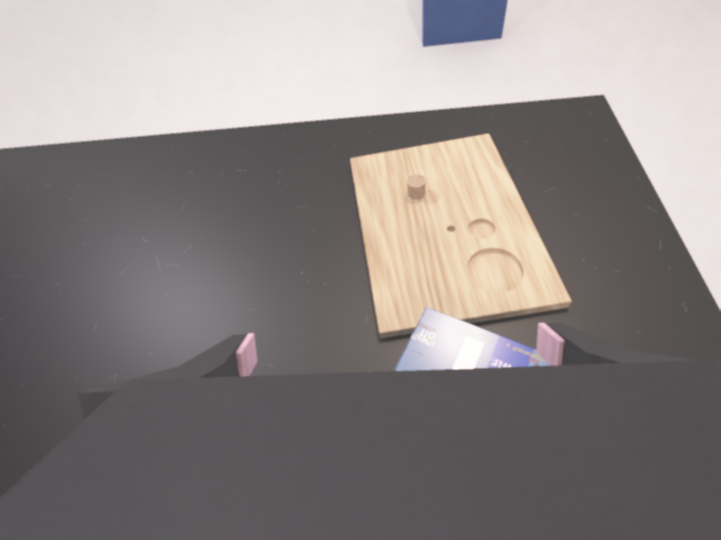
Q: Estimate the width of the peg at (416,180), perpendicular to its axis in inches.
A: 0.6
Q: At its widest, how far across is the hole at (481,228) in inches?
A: 0.8
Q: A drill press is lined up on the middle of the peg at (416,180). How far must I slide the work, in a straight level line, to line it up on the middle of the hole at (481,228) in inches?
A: 2.4
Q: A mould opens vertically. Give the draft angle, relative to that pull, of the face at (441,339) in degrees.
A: 90
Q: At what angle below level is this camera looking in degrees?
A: 55
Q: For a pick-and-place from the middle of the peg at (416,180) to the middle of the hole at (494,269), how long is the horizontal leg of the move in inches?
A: 3.7
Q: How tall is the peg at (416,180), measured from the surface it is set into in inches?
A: 0.5
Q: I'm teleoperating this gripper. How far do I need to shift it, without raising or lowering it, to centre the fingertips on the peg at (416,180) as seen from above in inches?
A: 7.0
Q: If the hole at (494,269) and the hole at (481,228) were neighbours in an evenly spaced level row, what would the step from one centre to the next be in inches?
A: 1.5
